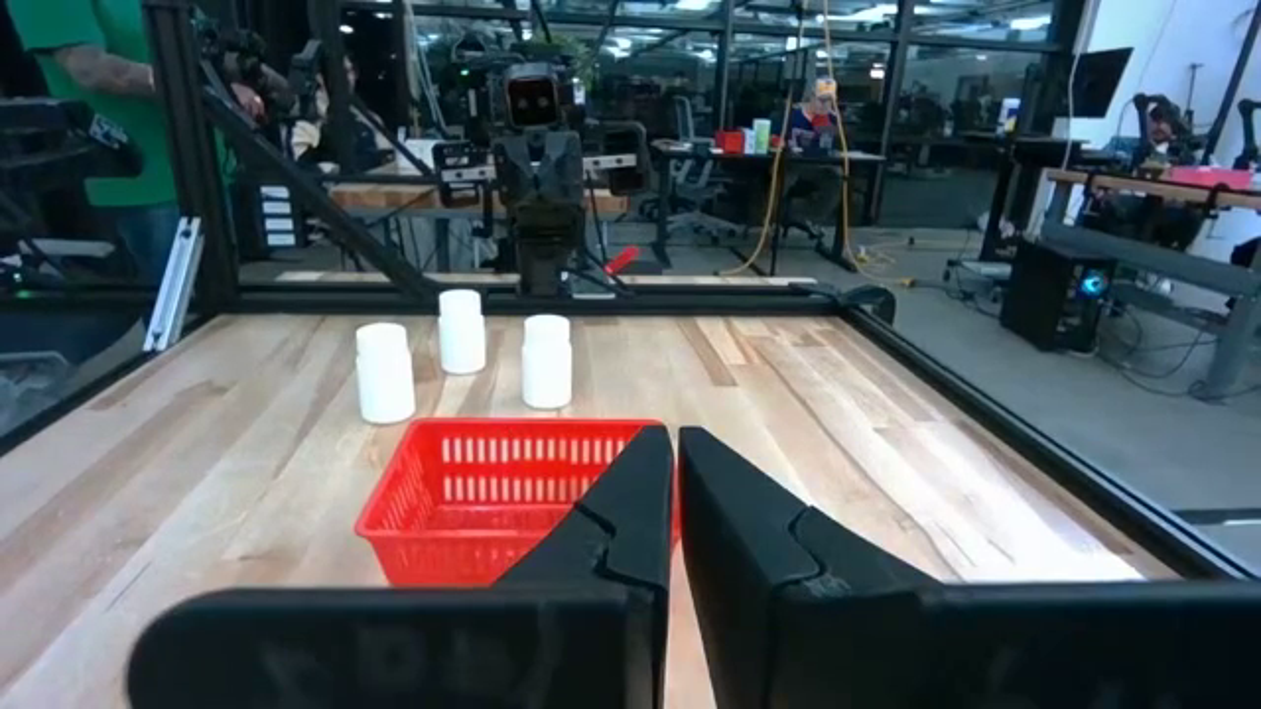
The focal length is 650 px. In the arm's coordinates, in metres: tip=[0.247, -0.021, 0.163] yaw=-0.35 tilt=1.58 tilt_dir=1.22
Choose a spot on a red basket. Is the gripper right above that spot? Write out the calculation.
Red basket: at (483, 483)
Where the gripper would land: below the picture
Gap right in the picture: about -0.096 m
Gap up in the picture: about 0.240 m
Picture right, in the arm's axes = (cos(yaw), sin(yaw)) = (cos(-0.35), sin(-0.35)) = (0.939, -0.343)
Picture up, in the arm's axes = (-sin(yaw), cos(yaw)) = (0.343, 0.939)
Move = gap right * picture right + gap up * picture up = -0.096 * (0.939, -0.343) + 0.240 * (0.343, 0.939) = (-0.008, 0.258) m
New position = tip + move = (0.247, -0.021) + (-0.008, 0.258) = (0.239, 0.237) m
Distance to move = sqrt((-0.008)^2 + 0.258^2) = 0.258 m
Lined up (within 0.02 m)? 0.258 >= 0.02, so no
